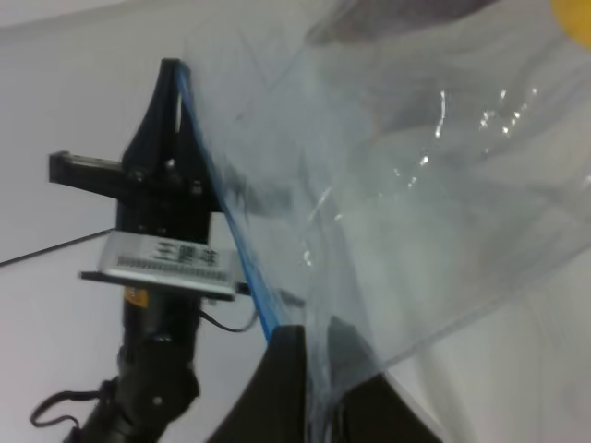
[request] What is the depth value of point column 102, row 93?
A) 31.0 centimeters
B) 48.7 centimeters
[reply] B) 48.7 centimeters
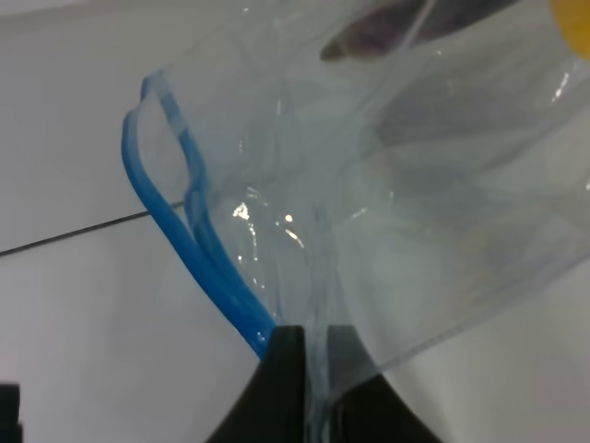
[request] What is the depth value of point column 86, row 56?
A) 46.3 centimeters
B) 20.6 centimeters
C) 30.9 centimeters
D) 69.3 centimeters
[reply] A) 46.3 centimeters
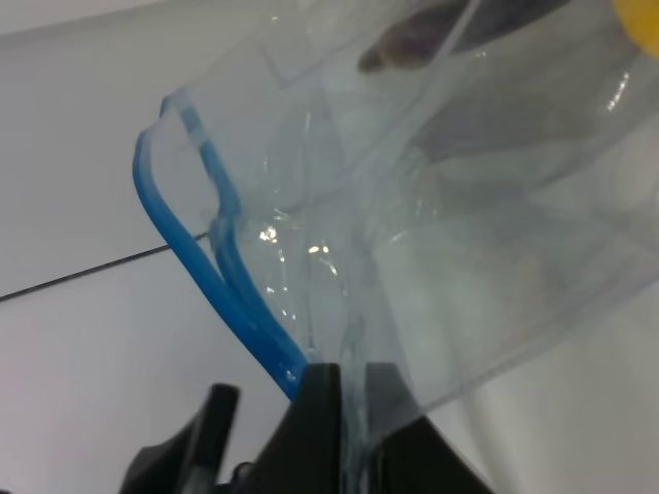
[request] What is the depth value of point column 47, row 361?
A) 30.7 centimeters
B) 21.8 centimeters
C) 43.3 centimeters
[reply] C) 43.3 centimeters
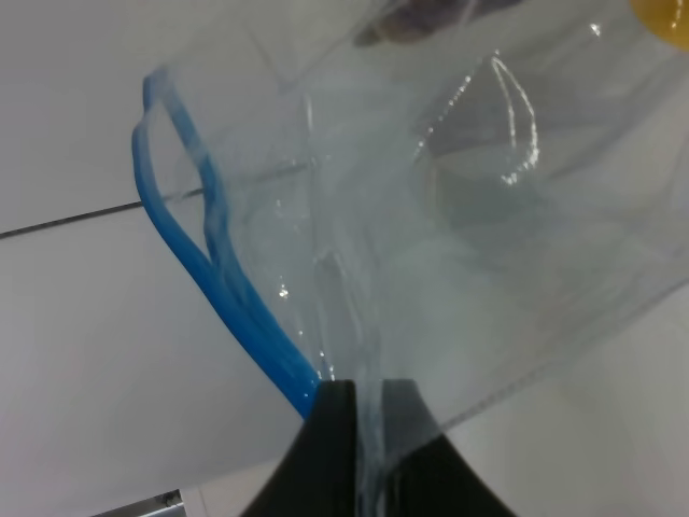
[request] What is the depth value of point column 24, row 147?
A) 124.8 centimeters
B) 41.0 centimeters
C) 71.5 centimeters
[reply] B) 41.0 centimeters
